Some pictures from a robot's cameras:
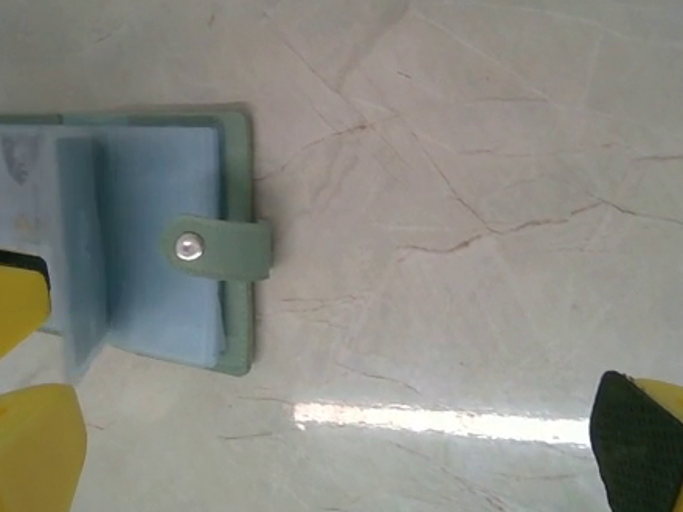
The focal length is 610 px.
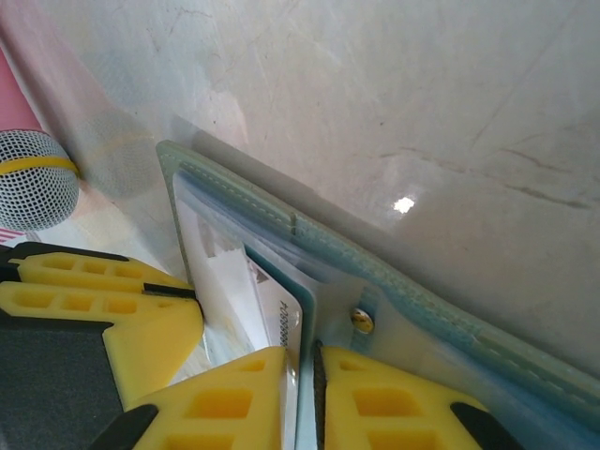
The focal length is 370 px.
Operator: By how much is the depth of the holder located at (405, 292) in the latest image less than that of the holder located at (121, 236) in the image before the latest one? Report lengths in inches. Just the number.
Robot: 7.2
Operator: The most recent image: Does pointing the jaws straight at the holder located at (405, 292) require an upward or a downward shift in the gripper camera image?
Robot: up
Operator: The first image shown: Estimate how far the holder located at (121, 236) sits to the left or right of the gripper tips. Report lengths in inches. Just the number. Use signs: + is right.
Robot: -3.5
